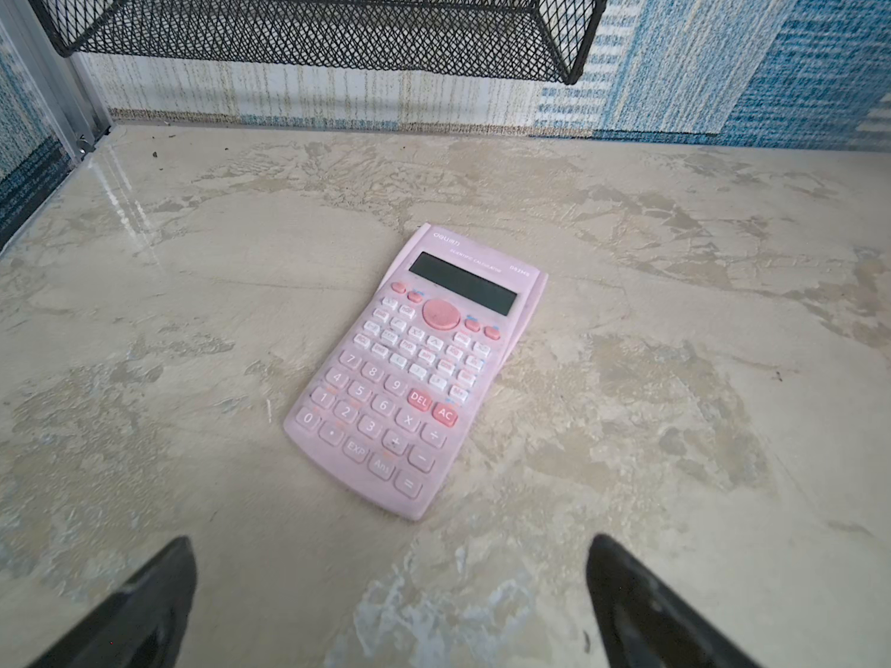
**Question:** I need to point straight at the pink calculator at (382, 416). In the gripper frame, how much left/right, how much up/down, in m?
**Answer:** Move 0.005 m to the left and 0.028 m down.

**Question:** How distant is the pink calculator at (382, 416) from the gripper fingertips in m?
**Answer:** Around 0.086 m to the pink calculator.

